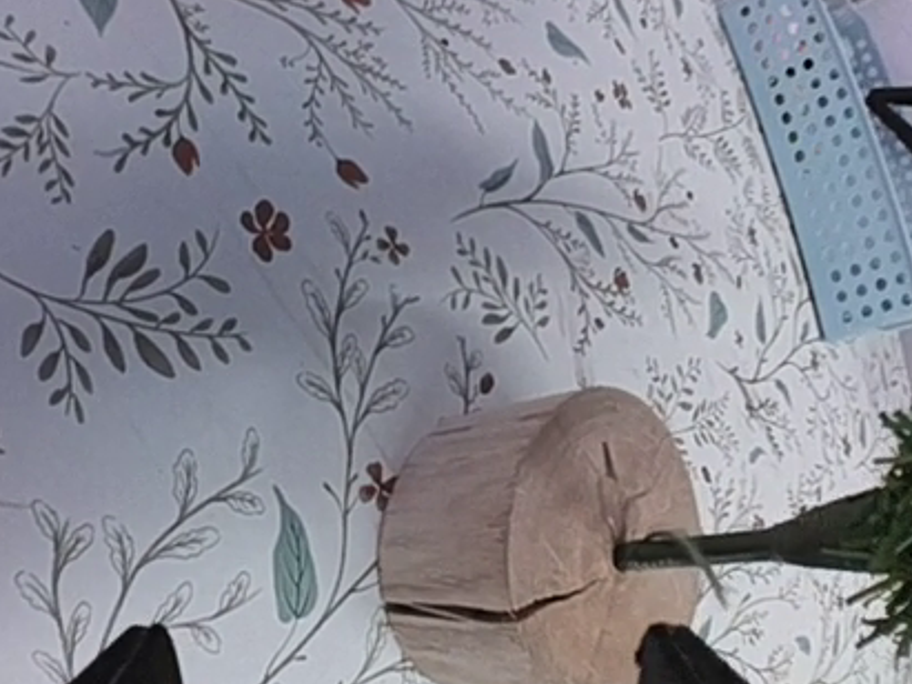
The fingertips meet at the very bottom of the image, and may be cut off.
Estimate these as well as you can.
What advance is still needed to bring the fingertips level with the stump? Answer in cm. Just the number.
5.5
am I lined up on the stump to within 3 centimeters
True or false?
false
